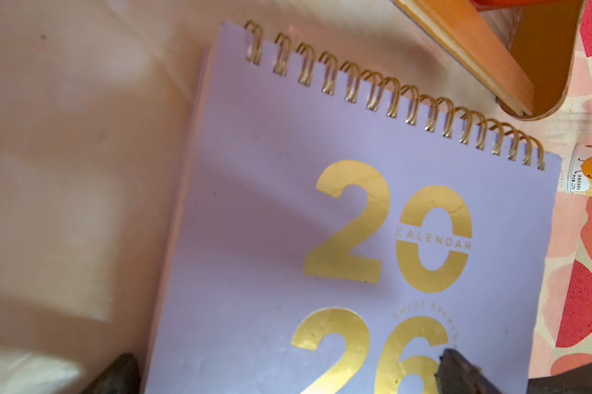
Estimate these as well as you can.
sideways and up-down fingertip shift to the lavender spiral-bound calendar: Right by 25 millimetres / up by 22 millimetres.
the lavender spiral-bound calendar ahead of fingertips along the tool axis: 28 millimetres.
